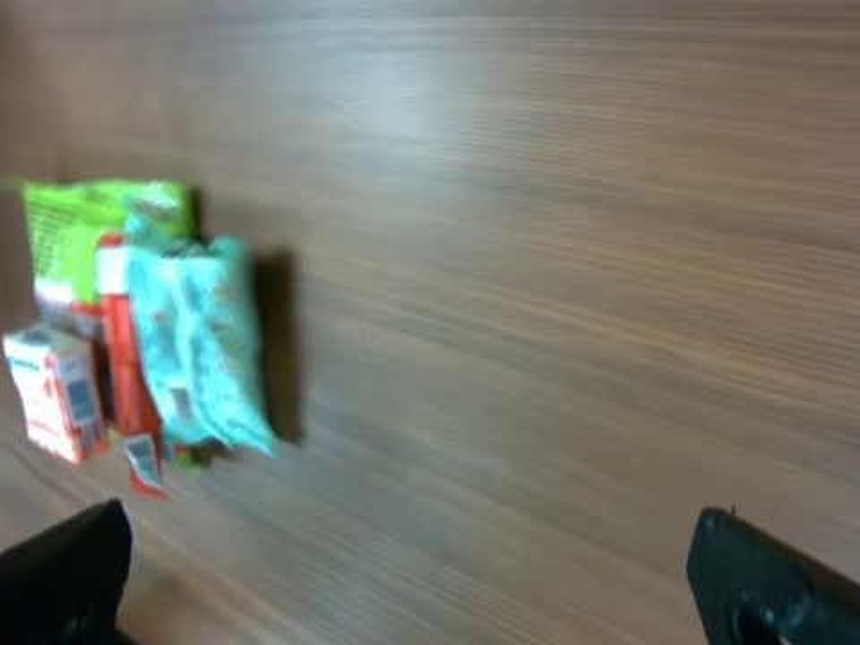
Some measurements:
If the gripper moved right, as seen from its wrist camera, would that carry it toward the green packet @ (76, 212)?
No

To hold on to the green packet @ (76, 212) with a single half-width crop, which side should I cut away, left or right?
Right

